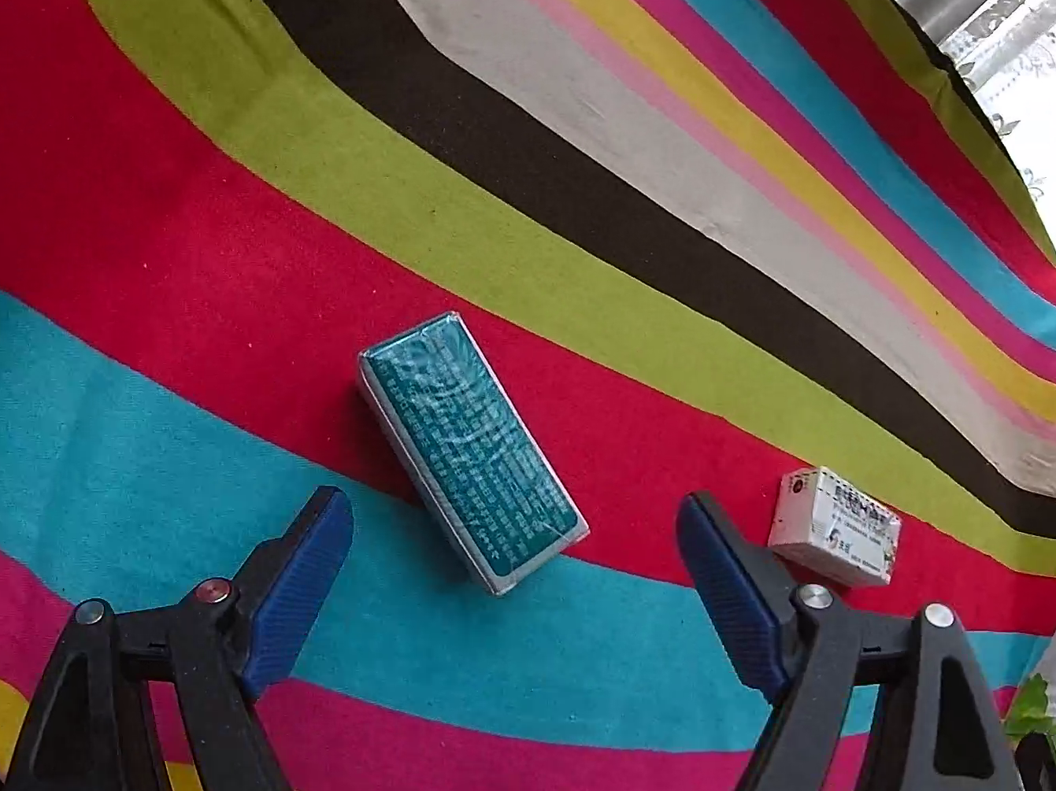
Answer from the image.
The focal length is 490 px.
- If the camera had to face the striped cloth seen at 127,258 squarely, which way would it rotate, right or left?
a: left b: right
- a
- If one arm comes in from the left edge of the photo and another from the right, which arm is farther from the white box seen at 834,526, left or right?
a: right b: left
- b
